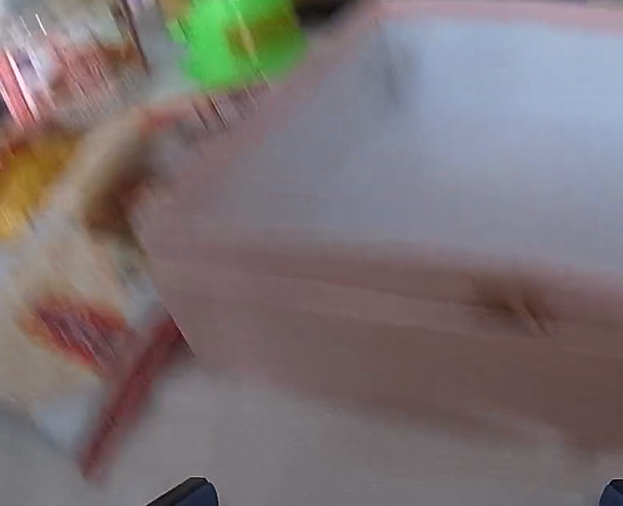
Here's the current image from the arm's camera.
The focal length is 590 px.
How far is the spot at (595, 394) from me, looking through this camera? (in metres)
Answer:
0.138 m
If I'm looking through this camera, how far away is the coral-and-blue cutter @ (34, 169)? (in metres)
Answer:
This photo doesn't show any coral-and-blue cutter.
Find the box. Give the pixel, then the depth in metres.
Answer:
(502, 314), 0.135 m
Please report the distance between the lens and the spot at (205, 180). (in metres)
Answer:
0.208 m
